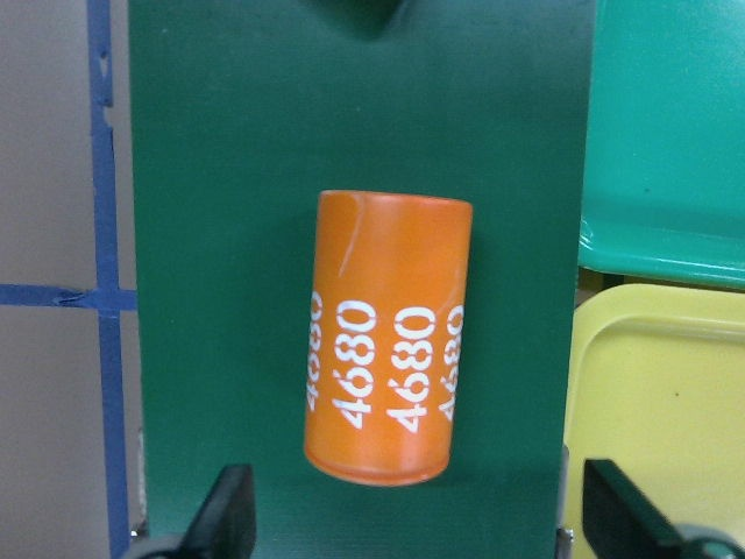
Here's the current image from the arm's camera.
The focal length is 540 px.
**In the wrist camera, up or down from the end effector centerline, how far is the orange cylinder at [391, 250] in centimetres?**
Up by 6.7 cm

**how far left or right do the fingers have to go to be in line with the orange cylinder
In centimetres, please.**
Left by 0.7 cm

